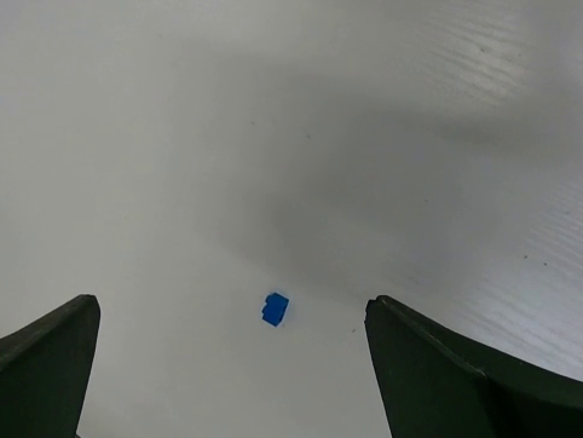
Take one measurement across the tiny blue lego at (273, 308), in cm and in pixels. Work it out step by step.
Physical size ≈ 1.8 cm
Edges: (268, 324), (279, 294)
Apparent size = √((279 - 268)² + (324 - 294)²) = 32 px
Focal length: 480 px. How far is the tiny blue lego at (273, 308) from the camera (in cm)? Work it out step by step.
Depth = focal length × physical size / apparent size = 480 × 1.8 / 32 = 27.0 cm
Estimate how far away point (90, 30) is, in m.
0.28
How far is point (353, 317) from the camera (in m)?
0.25
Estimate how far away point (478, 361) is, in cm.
9.1
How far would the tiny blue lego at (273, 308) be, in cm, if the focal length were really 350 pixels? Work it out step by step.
Depth = focal length × physical size / apparent size = 350 × 1.8 / 32 = 19.7 cm
